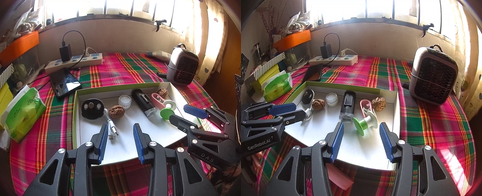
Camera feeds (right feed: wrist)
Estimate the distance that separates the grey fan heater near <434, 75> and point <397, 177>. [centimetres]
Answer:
20.0 cm
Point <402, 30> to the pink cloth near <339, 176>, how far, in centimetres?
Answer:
56.7 cm
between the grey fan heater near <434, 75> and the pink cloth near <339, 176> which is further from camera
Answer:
The grey fan heater
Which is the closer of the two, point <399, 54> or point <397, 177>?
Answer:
Point <397, 177>
